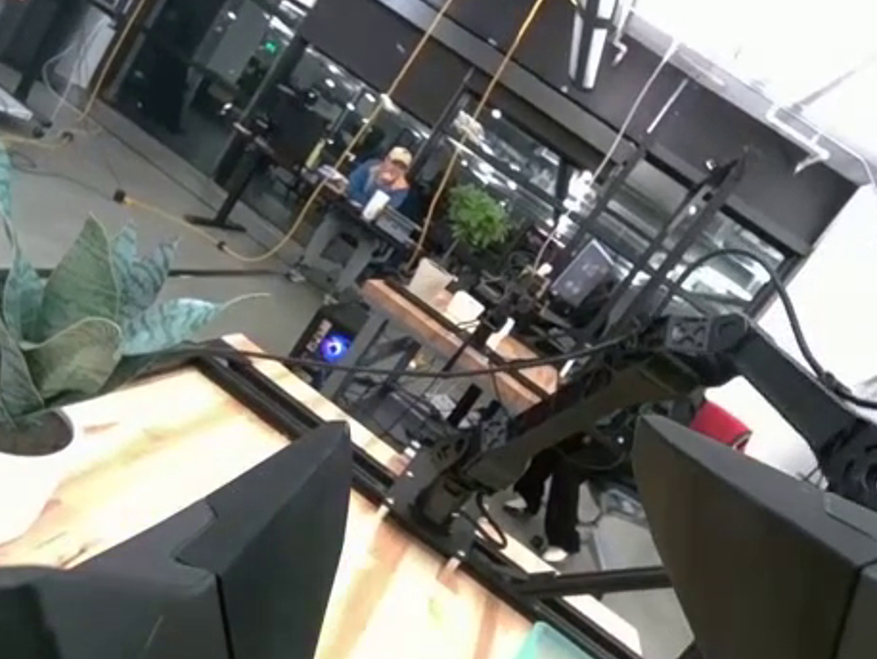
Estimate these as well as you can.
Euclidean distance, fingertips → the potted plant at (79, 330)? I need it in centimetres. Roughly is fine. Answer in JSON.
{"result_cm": 31}
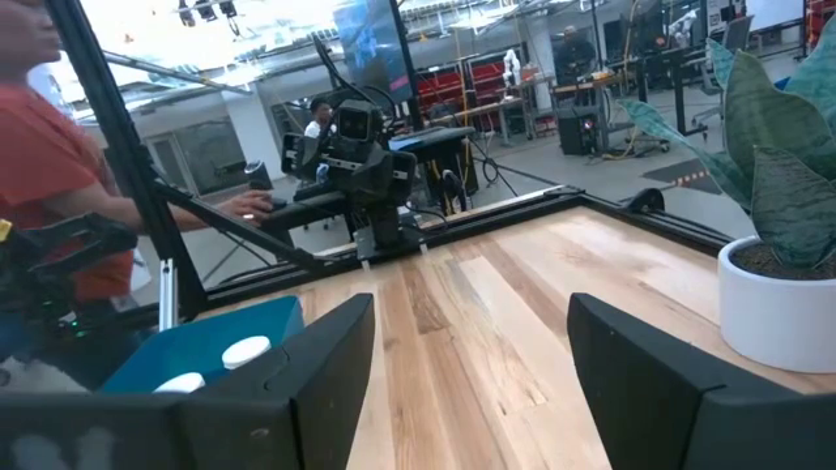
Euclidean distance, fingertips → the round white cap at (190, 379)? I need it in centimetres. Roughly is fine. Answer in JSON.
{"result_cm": 38}
